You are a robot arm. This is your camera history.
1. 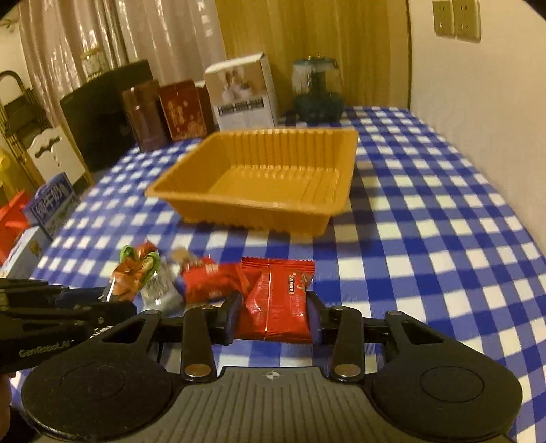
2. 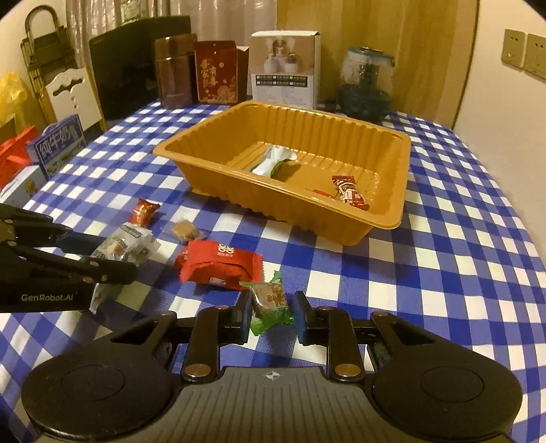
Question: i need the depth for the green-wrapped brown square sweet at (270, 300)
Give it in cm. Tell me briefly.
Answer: It's about 14.0 centimeters away.

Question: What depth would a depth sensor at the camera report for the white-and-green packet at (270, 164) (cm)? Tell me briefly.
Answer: I'd say 30.8 centimeters.

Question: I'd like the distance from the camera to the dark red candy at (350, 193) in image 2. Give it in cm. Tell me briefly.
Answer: I'd estimate 28.7 centimeters.

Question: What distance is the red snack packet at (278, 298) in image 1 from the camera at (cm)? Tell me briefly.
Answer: It's roughly 13.2 centimeters from the lens.

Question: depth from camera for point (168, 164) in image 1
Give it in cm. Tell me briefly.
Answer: Looks like 54.3 centimeters.

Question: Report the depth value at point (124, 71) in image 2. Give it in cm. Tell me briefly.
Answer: Maybe 66.3 centimeters.

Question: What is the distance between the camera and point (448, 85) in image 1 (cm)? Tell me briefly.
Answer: Around 38.5 centimeters.

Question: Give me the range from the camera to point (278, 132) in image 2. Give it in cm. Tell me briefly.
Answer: About 38.6 centimeters from the camera.

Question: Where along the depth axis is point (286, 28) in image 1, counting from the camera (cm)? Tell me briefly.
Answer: The camera is 49.2 centimeters from point (286, 28) in image 1.

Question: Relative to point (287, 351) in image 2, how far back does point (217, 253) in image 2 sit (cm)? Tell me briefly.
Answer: By about 3.5 centimeters.

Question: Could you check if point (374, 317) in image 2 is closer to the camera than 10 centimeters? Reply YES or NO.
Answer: YES

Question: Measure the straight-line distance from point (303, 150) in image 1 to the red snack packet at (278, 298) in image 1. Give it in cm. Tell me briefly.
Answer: Close to 33.2 centimeters.

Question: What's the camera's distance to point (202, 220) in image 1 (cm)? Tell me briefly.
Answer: It's roughly 36.2 centimeters from the lens.

